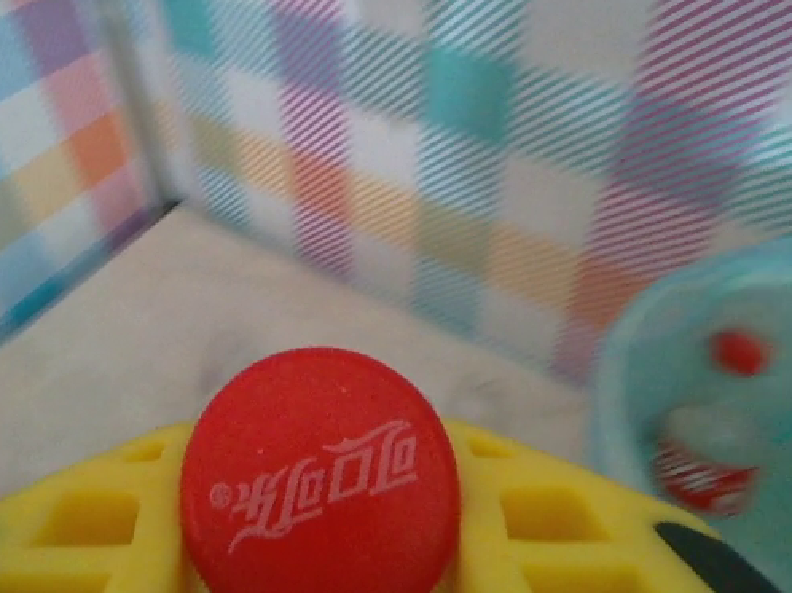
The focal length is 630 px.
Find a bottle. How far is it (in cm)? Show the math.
Position in the image: (713, 443)
Edges: (674, 406), (765, 436)
Size in pixels = sqrt((765 - 674)**2 + (436 - 406)**2) = 96 px
Real size ~ 6.4 cm
Depth = focal length * real size / size in pixels = 630 * 6.4 / 96 = 42.0 cm
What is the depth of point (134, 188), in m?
0.950
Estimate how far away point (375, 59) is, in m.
0.596
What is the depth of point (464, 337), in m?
0.753
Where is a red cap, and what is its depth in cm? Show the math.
Position in the image: (319, 483)
Edges: (182, 475), (456, 475)
Size in pixels = 456 - 182 = 274 px
Real size ~ 2.8 cm
Depth = focal length * real size / size in pixels = 630 * 2.8 / 274 = 6.4 cm
